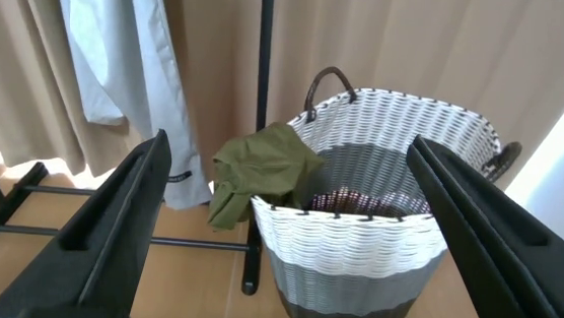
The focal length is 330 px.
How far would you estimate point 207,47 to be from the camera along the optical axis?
32.20 inches

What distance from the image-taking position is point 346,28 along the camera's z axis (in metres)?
0.826

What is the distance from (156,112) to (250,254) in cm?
45.8

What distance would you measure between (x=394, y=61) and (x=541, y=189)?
0.559 m

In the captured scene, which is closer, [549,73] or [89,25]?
[89,25]

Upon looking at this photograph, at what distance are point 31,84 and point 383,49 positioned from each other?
926 millimetres

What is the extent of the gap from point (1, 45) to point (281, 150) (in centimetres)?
75.9

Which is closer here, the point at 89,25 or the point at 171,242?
the point at 89,25

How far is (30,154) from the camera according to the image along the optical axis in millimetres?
991

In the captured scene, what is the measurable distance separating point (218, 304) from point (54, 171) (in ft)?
2.323

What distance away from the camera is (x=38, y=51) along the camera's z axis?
76.3 cm

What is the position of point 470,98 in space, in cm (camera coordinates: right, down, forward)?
(48.1, -15.6, 86.2)

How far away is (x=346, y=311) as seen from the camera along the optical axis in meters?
0.612

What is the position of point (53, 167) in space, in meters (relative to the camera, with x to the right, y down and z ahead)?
(-0.738, 0.026, 1.020)

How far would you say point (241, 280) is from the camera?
2.712 feet

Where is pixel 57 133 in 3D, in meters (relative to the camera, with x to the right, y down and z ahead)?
(-0.658, -0.074, 0.928)

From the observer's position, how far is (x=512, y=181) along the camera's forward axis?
1.015 m

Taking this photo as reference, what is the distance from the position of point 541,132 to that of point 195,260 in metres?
0.983

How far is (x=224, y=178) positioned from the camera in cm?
48.8

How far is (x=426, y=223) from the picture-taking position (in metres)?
0.437
